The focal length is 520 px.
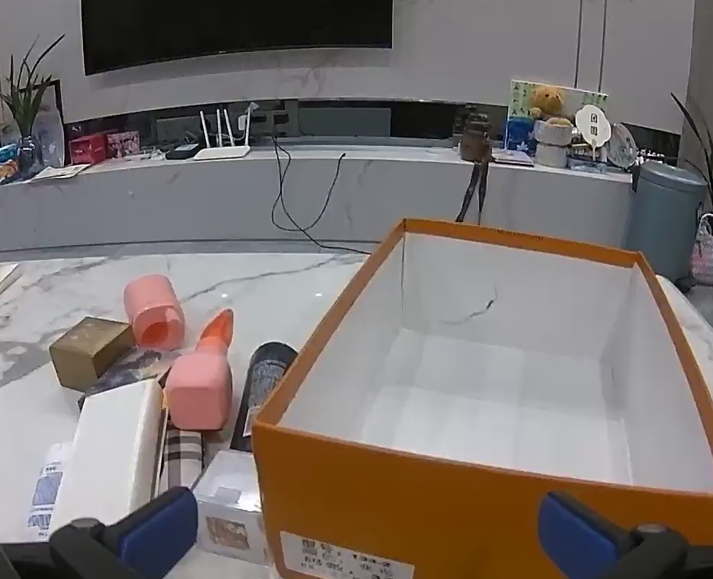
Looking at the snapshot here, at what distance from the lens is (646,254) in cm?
162.4

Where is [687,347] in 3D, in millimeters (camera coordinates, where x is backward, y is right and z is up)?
(-274, 198, -28)

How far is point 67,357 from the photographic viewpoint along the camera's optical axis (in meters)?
0.414

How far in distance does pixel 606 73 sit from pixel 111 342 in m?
2.000

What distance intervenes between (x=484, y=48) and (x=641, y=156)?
27.96 inches

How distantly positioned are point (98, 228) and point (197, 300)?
64.22 inches

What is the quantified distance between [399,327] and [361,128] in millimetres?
1648

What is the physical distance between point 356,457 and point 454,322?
299 millimetres

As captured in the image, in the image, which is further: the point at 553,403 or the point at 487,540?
the point at 553,403

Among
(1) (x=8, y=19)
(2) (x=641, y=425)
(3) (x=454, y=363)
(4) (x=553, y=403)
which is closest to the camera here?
(2) (x=641, y=425)

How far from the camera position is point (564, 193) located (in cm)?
175.4

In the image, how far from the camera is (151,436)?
313mm

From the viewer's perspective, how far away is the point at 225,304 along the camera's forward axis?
0.574m

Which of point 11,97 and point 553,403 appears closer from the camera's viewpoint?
point 553,403

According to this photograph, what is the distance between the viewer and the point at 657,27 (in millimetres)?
1667

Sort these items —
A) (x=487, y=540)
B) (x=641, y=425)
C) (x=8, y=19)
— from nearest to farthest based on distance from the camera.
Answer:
(x=487, y=540) → (x=641, y=425) → (x=8, y=19)

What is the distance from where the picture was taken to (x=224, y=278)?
637 mm

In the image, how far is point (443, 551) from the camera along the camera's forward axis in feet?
0.703

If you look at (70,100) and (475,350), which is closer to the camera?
(475,350)

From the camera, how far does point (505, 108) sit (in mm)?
1902

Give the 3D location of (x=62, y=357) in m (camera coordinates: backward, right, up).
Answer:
(-0.416, -0.260, -0.052)

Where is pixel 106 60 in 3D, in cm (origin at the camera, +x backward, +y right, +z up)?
(-182.4, -98.7, 94.7)

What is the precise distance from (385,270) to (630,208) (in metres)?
1.659
